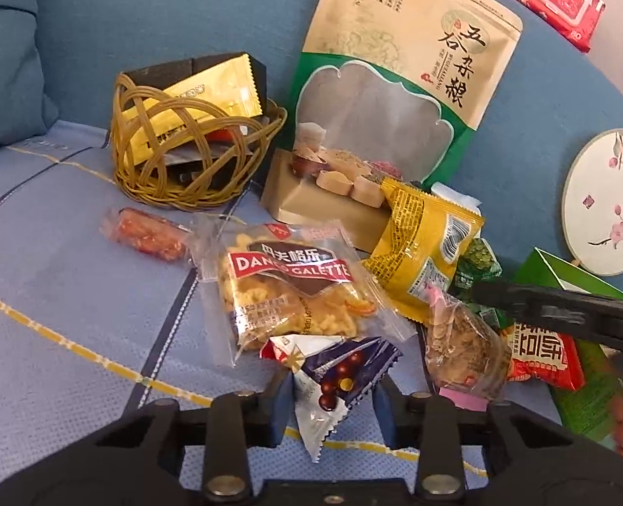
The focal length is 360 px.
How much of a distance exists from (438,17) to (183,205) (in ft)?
0.91

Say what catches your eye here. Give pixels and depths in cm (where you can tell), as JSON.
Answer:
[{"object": "yellow bag", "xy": [426, 251], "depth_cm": 24.8}, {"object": "red candy", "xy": [148, 234], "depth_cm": 19.7}, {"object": "see-through cracker pack", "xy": [295, 290]}, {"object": "blue-and-white chocolate-ball packet", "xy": [339, 378], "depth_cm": 12.9}, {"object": "blue sofa seat", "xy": [31, 300], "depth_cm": 14.0}, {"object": "wicker basket", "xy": [187, 154], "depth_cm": 23.8}]

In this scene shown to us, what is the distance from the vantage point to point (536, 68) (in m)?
0.32

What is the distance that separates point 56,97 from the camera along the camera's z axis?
30.5 centimetres

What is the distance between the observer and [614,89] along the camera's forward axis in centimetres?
33.1

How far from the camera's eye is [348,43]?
263 mm

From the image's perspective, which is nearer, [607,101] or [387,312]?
[387,312]

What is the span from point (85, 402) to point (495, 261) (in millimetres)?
315

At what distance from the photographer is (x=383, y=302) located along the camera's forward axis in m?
0.23

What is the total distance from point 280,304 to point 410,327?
0.356 feet

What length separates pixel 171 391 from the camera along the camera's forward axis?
0.14 meters

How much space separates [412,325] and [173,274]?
164 mm

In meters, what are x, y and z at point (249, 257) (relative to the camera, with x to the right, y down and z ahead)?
(-0.033, 0.002, 0.192)

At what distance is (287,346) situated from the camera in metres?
0.14

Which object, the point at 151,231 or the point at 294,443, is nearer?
the point at 294,443

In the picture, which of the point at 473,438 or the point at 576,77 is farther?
the point at 576,77

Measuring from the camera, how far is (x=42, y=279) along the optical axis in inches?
6.01

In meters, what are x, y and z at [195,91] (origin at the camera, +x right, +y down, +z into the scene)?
(-0.080, -0.112, 0.222)
